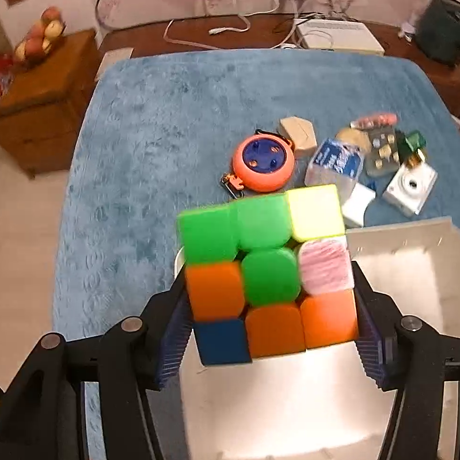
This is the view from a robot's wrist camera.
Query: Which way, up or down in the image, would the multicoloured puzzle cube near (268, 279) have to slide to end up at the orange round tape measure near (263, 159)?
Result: up
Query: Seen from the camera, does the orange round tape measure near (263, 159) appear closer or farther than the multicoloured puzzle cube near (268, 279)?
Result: farther
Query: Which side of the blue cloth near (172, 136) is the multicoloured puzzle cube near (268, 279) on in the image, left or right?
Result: right
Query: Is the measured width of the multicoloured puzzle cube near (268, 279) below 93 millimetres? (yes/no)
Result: yes
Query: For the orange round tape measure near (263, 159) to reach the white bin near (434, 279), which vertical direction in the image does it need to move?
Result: down
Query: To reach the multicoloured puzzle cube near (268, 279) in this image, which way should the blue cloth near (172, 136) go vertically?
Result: down
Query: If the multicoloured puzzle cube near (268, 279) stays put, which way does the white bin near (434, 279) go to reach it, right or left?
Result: left
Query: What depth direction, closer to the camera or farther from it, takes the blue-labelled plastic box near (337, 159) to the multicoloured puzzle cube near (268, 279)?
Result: closer
